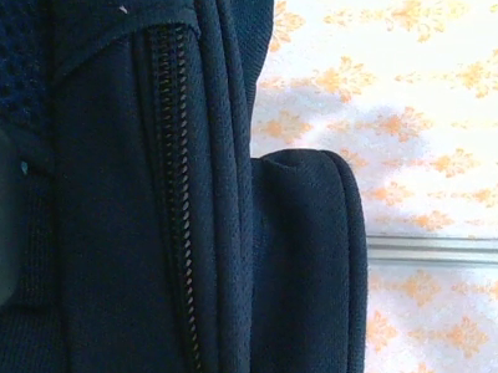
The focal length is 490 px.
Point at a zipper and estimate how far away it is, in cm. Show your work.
Pixel: (166, 40)
Edge pixels: (166, 25), (186, 356)
Apparent size = √((186 - 166)² + (356 - 25)²) = 332 px
Actual size ≈ 5.4 cm
Depth = focal length × actual size / apparent size = 490 × 5.4 / 332 = 8.0 cm
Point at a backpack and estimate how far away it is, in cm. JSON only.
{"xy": [77, 265], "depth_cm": 9.8}
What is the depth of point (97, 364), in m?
0.10
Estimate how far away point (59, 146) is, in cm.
9.7
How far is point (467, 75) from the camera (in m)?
0.43
